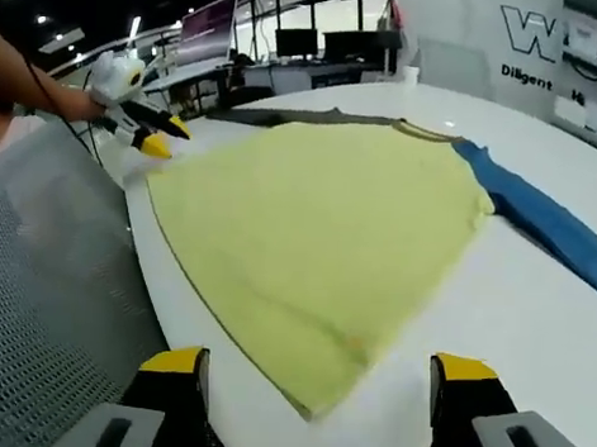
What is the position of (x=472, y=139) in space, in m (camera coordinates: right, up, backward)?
(0.312, 0.156, -0.397)

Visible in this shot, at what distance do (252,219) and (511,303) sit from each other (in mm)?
223

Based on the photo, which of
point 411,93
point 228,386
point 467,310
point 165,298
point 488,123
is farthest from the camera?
point 411,93

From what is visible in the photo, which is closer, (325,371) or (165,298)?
(325,371)

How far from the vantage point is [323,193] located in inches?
10.47

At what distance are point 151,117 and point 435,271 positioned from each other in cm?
42.5

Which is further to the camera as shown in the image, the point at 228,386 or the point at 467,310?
the point at 467,310

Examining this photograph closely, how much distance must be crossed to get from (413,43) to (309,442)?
2.94 m

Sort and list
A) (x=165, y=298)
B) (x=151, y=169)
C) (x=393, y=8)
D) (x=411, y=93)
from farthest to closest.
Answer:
(x=393, y=8)
(x=411, y=93)
(x=151, y=169)
(x=165, y=298)

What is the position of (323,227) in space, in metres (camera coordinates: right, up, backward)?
(0.021, -0.003, -0.222)

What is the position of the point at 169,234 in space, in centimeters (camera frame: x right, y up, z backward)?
(-12.4, -1.0, -23.6)

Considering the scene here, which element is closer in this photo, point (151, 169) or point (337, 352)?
point (337, 352)

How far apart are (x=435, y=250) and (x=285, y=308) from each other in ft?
0.40

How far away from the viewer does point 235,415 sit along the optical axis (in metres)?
0.11

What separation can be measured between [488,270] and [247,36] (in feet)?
21.42

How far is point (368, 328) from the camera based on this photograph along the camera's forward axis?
143 millimetres

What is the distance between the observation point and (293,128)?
444mm

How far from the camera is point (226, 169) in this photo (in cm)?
33.6

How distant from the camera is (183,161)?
0.39 m

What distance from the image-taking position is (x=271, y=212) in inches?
9.70

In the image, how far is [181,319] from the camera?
16.0 cm

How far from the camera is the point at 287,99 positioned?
0.70 meters

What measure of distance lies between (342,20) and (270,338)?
4.44 meters
